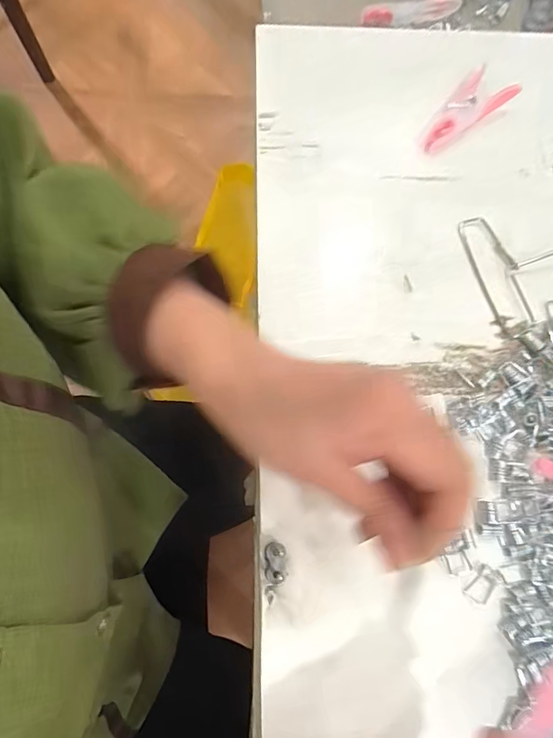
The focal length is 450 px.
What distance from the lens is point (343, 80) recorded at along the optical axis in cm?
39.3

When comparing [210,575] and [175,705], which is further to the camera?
[210,575]

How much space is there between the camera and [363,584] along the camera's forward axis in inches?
10.37

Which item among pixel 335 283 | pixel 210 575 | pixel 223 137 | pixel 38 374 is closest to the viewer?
pixel 38 374

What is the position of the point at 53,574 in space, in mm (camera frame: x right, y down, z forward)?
(-104, 95, 184)

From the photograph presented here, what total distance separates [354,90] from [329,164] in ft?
0.219

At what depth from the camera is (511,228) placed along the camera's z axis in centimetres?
36.2

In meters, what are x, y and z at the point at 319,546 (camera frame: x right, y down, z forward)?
(0.025, 0.111, 0.268)

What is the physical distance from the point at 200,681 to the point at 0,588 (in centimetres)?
46.5

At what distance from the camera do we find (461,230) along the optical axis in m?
0.357

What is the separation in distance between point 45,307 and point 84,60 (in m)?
1.431

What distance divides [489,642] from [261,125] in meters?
0.378

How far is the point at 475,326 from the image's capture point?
0.334 m

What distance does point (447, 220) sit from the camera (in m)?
0.359

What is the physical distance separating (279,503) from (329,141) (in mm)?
264

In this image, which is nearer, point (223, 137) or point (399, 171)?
point (399, 171)

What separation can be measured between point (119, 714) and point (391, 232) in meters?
0.470

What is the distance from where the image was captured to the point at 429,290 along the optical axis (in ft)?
1.115

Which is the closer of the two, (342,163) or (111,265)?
(111,265)

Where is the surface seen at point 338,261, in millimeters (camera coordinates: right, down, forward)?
(39, -69, 341)

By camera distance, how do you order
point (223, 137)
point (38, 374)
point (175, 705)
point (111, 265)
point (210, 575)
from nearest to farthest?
point (38, 374), point (111, 265), point (175, 705), point (210, 575), point (223, 137)

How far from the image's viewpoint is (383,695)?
0.792 ft

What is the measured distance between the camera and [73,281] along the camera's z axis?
0.757ft
